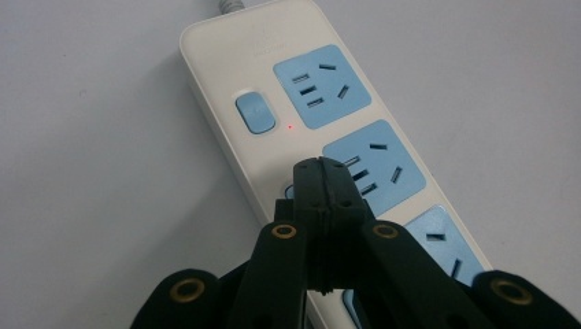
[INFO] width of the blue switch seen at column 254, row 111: 12 mm
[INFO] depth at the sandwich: not in this picture
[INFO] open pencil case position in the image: no open pencil case visible
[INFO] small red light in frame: yep
